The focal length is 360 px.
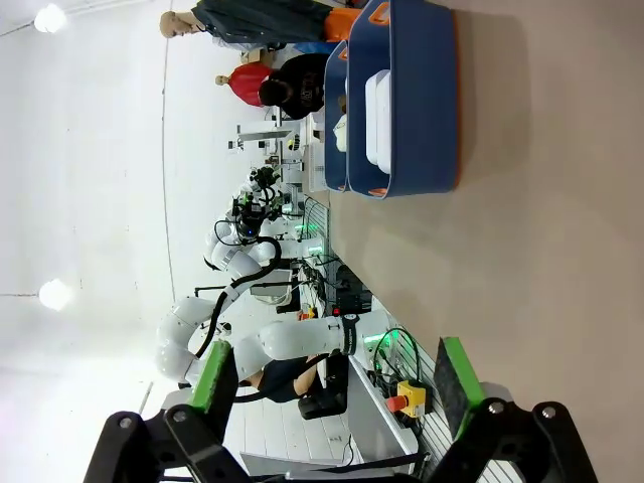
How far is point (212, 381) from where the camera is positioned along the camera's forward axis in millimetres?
111

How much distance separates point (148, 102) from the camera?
3979 mm

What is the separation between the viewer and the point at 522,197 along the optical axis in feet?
1.042

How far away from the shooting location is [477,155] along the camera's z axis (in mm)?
388

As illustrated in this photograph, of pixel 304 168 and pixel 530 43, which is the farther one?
pixel 304 168

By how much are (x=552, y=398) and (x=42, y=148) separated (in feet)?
17.778

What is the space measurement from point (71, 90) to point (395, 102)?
5057mm

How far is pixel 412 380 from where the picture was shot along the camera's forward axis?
2.928 feet

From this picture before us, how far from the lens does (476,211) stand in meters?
0.401

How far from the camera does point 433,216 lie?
511 mm

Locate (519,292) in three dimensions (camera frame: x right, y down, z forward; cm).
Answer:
(19.9, 4.4, 32.9)

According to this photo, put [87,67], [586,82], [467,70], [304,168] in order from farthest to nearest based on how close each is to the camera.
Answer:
[87,67] → [304,168] → [467,70] → [586,82]

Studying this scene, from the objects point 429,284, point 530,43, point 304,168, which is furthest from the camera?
point 304,168

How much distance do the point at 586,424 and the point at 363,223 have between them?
66.8 centimetres

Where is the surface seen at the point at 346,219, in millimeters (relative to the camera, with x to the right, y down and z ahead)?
(66, -79, 998)

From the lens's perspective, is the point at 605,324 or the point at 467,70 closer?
the point at 605,324

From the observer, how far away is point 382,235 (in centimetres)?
72.0

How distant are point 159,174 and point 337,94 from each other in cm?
410.4

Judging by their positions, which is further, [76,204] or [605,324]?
[76,204]

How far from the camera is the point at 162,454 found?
89 mm

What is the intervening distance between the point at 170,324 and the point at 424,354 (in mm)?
764

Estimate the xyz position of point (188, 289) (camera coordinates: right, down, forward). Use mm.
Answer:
(-1781, 541, 4607)

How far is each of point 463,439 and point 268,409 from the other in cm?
396.5
